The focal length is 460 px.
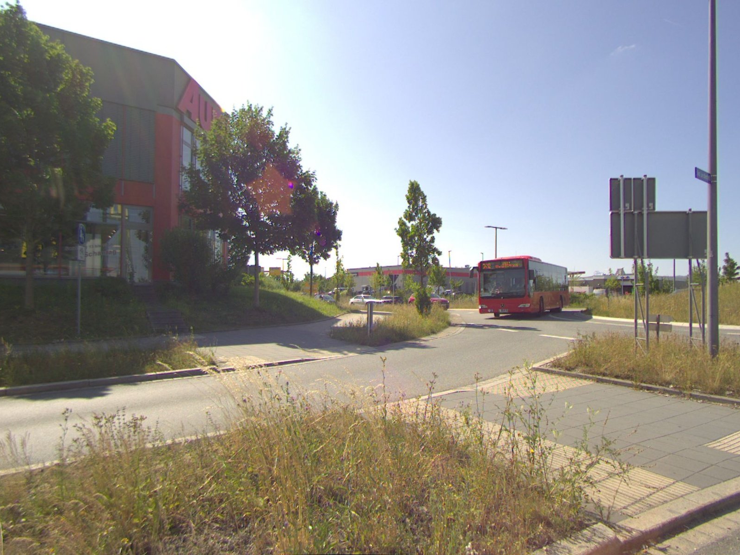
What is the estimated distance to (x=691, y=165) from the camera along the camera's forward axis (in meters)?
7.33

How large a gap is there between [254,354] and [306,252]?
22218mm

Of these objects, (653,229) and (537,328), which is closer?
(653,229)

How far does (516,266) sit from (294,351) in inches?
595

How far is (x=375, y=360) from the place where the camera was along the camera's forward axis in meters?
9.33

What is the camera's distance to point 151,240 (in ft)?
70.9

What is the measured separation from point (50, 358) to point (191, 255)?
12.6 metres

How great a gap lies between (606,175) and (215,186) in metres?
12.6

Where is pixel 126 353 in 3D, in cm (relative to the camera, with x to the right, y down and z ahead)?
(-507, 153, 924)

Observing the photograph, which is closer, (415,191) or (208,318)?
(208,318)

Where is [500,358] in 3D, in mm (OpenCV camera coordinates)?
(2632, 1581, 9374)

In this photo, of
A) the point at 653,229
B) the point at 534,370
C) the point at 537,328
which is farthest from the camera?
the point at 537,328

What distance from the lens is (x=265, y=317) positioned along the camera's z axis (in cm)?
1761

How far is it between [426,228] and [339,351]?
1062cm

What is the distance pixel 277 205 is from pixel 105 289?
7638 millimetres

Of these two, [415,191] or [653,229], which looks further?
[415,191]

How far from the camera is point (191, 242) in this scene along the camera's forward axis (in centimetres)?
2010

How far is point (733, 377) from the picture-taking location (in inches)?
246

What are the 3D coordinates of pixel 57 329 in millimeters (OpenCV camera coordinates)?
(-9161, 1472, 12892)

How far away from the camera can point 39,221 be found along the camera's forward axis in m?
13.9

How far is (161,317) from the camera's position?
14.8 m

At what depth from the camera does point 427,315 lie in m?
17.7

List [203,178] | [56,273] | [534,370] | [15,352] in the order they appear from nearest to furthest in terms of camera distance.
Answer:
[15,352] → [534,370] → [203,178] → [56,273]
